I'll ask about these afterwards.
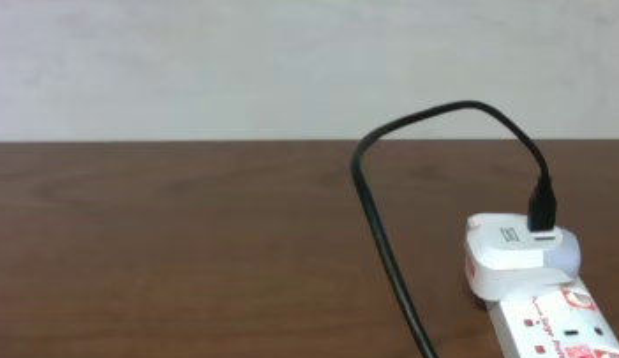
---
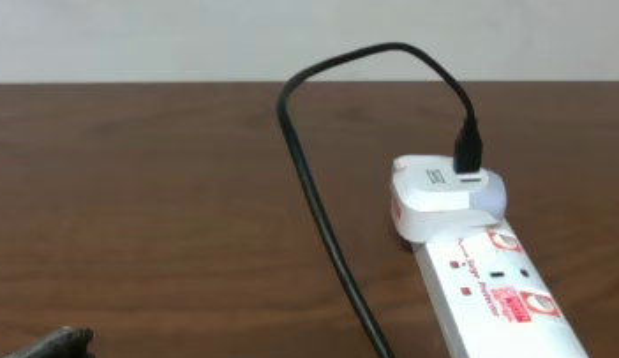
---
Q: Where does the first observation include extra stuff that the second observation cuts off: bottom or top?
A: Top
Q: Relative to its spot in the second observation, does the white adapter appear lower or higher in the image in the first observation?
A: Lower
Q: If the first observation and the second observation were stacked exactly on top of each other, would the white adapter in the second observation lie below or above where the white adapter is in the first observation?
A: Above
